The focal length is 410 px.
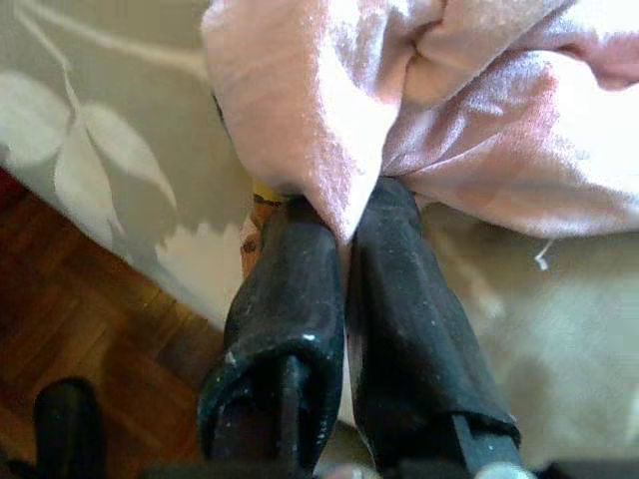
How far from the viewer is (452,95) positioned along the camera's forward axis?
0.075m

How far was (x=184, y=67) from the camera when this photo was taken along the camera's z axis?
10.4 centimetres

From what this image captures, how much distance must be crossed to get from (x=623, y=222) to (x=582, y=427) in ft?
0.197

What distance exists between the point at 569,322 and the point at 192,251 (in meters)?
0.109

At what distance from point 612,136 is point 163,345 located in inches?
21.34

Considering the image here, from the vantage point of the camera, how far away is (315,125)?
0.218ft

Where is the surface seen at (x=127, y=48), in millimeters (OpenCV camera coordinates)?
(-54, -53, 113)

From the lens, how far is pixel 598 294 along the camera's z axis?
0.099 meters

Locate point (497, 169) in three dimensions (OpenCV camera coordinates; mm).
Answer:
(39, -14, 84)

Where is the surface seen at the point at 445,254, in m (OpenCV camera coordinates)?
(0.032, 0.005, 0.097)

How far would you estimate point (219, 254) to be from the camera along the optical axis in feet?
0.404

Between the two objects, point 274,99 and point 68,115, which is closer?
point 274,99

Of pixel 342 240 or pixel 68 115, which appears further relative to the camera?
pixel 68 115

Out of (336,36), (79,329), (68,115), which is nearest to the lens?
(336,36)

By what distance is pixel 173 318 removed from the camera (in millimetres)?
531

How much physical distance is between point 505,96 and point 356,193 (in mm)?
37

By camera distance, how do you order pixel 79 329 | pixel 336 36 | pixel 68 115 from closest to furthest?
pixel 336 36, pixel 68 115, pixel 79 329

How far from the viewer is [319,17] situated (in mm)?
62

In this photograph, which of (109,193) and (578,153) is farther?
(109,193)

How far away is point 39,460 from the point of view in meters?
0.472

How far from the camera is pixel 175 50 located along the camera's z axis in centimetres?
10.4
